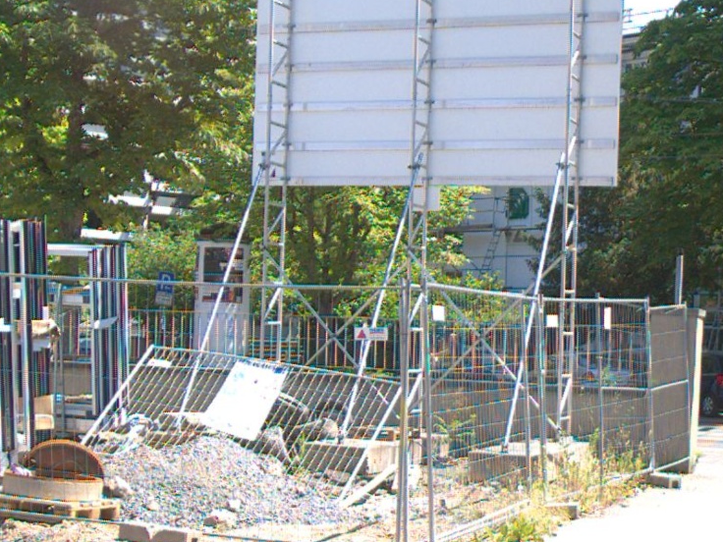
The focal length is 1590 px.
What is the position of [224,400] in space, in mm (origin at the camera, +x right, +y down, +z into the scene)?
(-1598, 1442, 18532)

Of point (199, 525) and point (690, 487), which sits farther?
point (690, 487)

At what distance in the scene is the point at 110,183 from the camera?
2747cm

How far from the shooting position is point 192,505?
13373 millimetres

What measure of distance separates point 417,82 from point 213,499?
8.04 metres

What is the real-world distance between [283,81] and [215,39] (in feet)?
19.5

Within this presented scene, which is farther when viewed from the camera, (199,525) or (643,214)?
(643,214)

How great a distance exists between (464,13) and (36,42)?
8326 mm

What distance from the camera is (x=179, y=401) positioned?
22202 millimetres

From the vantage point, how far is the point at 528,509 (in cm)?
1391

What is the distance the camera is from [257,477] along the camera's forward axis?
15.1 m

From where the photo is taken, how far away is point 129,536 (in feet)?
37.8

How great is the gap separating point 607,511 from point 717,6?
81.9ft

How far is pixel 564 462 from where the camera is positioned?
58.1ft

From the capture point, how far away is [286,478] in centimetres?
1623

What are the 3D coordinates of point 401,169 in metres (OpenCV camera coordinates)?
(0.52, -1.25, 20.75)

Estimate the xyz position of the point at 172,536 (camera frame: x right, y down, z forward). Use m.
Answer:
(-1.36, 1.82, 11.39)

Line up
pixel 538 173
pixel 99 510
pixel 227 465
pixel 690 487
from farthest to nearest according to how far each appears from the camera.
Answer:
pixel 538 173
pixel 690 487
pixel 227 465
pixel 99 510

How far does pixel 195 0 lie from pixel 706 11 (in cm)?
1579

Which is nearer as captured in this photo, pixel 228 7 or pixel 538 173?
pixel 538 173

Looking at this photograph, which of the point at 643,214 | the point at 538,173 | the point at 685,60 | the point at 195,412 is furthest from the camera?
the point at 643,214

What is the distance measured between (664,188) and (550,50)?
1978 cm

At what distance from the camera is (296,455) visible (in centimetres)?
1819
